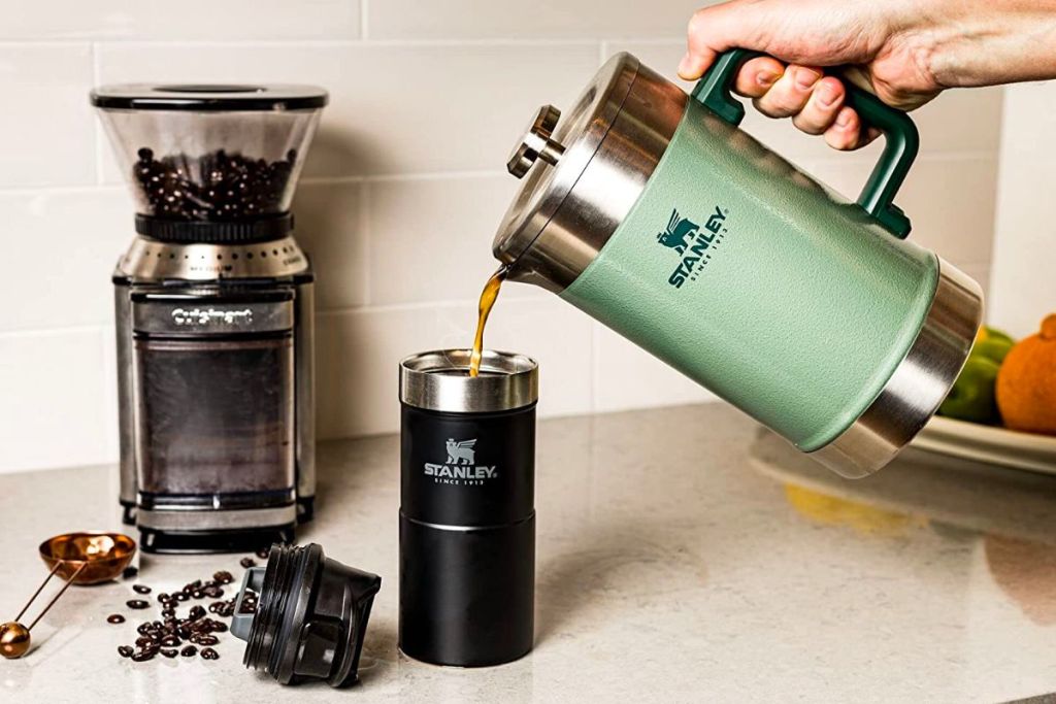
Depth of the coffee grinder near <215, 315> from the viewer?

roughly 1.25 meters

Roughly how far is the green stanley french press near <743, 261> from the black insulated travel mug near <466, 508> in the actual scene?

roughly 0.19 meters

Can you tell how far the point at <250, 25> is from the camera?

roughly 1.44 meters

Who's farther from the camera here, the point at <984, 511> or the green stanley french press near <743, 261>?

the point at <984, 511>

